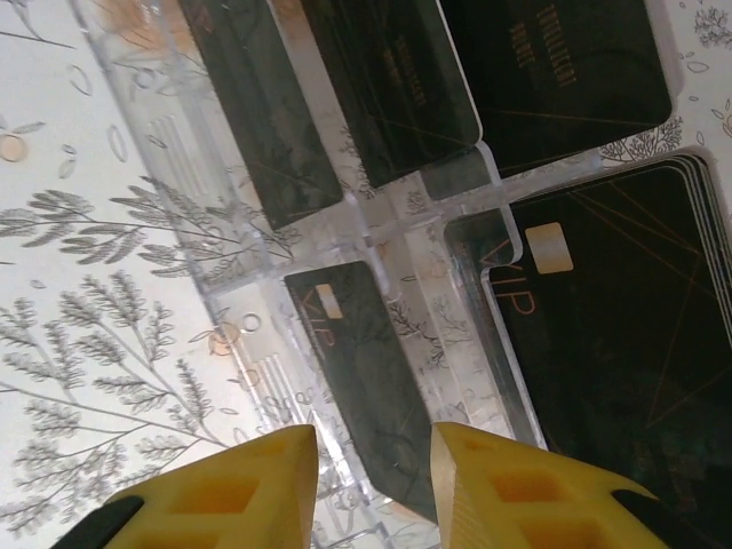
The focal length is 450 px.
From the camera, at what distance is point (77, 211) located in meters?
0.16

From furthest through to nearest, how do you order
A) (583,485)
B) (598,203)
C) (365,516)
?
(365,516), (598,203), (583,485)

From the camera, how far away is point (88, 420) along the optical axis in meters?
0.17

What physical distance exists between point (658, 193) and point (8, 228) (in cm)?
19.7

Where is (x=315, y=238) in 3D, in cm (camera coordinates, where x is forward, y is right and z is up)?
(17.8, -2.2, 1.4)

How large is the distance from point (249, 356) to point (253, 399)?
18mm

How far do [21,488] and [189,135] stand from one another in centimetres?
14.7

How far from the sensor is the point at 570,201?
9.1cm

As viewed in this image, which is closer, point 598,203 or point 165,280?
point 598,203

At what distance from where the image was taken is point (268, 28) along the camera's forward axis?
0.11 metres

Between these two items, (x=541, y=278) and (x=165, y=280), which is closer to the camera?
(x=541, y=278)

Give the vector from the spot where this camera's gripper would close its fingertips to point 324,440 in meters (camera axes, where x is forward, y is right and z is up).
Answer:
(0.092, -0.020, -0.034)

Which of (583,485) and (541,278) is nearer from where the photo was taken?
(583,485)

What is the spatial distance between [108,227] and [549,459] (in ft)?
0.53

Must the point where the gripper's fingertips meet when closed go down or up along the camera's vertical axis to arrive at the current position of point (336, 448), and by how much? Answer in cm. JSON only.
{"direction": "down", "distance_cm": 3.7}

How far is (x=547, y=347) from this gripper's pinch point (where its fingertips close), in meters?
0.05

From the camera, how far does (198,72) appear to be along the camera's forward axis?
165 mm

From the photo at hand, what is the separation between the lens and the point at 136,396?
17.0 cm

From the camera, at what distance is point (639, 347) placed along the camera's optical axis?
0.299 feet

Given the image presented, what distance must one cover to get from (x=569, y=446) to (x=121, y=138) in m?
0.18

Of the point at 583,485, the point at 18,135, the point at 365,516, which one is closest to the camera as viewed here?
the point at 583,485

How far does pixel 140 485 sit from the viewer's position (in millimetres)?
67

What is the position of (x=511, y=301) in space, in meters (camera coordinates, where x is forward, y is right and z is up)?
(0.107, 0.034, -0.007)

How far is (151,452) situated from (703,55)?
295 millimetres

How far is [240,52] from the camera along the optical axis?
12.3 centimetres

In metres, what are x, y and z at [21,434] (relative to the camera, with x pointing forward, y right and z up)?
(0.164, -0.129, -0.059)

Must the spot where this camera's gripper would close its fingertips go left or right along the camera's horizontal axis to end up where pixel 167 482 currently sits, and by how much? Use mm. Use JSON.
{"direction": "left", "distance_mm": 32}
